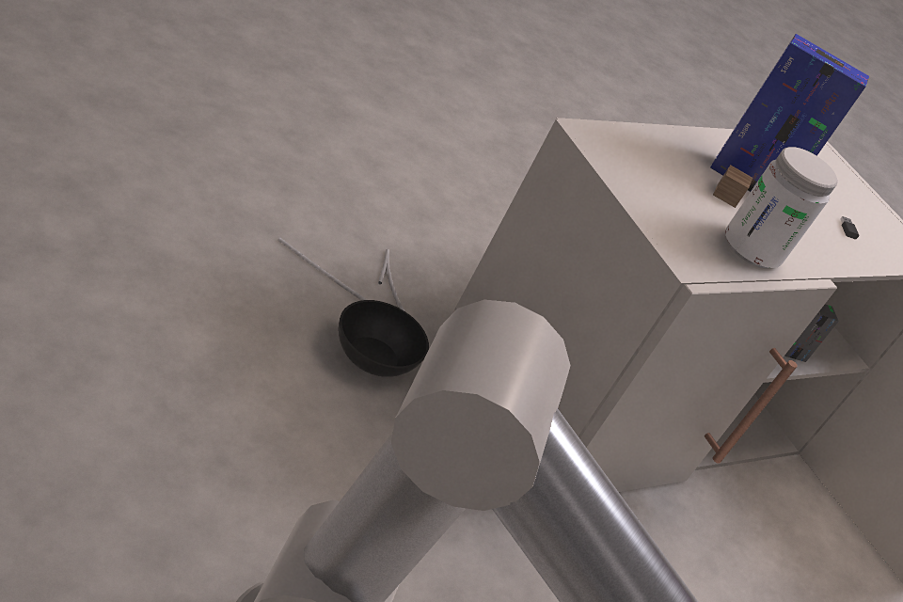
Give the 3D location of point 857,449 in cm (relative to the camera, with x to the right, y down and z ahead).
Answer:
(52.4, 19.1, 158.0)

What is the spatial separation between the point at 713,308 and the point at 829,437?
0.475 meters

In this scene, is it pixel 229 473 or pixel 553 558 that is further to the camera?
pixel 229 473

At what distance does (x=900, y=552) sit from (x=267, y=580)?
88.6 cm

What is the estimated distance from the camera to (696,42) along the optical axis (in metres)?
2.601

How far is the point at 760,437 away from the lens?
164.1cm

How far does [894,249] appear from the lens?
144.4 cm

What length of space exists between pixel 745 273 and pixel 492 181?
66.8cm

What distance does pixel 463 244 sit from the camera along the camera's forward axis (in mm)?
1717

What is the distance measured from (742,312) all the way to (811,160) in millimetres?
171

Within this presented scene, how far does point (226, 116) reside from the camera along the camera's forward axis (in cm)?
172.2

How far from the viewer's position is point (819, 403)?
5.312 feet

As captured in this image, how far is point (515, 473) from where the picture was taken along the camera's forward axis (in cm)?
84.9

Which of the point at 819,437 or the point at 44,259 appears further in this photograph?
the point at 819,437

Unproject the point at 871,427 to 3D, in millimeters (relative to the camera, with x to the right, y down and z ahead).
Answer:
(536, 161, 1560)

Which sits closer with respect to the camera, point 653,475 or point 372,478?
point 372,478

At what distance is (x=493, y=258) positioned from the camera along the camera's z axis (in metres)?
1.459
